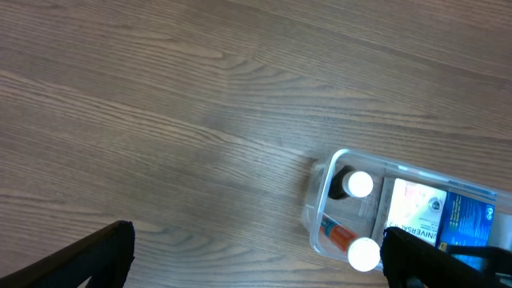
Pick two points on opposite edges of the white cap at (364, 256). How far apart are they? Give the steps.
Real size ≈ 3.4 cm
Opposite edges: (364, 238), (364, 271)
Size in pixels = 271 − 238 = 33 px
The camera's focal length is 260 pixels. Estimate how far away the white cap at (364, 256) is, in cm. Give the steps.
Depth = focal length × real size ÷ size in pixels = 260 × 3.4 ÷ 33 = 26.8 cm
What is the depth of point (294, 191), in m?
0.406
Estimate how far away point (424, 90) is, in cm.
43.8
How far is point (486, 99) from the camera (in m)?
0.447
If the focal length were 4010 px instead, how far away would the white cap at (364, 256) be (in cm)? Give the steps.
Depth = focal length × real size ÷ size in pixels = 4010 × 3.4 ÷ 33 = 413.2 cm
